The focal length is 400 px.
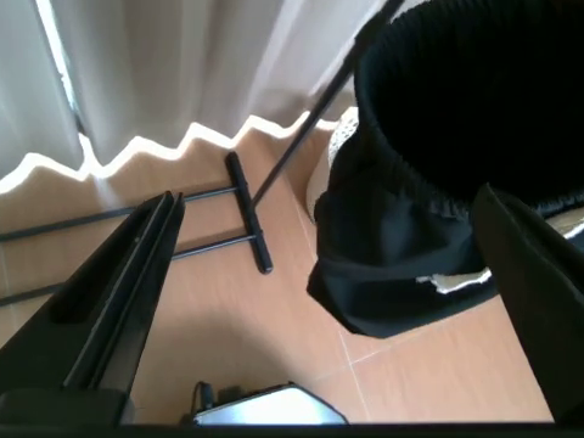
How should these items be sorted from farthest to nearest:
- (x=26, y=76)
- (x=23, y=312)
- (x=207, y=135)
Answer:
1. (x=207, y=135)
2. (x=23, y=312)
3. (x=26, y=76)

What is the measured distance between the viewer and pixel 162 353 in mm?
1112

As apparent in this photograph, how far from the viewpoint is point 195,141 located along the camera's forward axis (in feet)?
4.242

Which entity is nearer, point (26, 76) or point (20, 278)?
point (26, 76)

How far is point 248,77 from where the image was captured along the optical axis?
3.329ft

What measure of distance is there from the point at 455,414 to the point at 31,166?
150.1 cm

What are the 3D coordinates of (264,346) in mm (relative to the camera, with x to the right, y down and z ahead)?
(-81, 385, 1194)

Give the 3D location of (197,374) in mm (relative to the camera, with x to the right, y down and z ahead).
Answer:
(-266, 440, 1120)

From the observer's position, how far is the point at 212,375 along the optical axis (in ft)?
3.705

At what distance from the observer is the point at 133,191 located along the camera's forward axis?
1180 mm

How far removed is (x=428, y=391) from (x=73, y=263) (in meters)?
1.171

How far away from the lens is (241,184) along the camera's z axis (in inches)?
50.40

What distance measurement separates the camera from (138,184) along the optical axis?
1.191m

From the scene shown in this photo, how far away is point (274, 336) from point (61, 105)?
32.77 inches

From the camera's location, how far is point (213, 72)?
3.085 feet

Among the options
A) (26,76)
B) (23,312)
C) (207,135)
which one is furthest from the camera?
(207,135)

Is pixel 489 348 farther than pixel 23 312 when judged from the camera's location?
Yes

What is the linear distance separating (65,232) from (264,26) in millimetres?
760

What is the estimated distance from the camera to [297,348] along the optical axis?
1224 mm

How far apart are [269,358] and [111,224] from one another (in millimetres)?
604

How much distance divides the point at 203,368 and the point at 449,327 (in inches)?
34.16

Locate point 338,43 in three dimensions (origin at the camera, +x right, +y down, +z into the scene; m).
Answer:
(0.120, -0.446, 1.002)

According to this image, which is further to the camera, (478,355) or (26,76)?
(478,355)
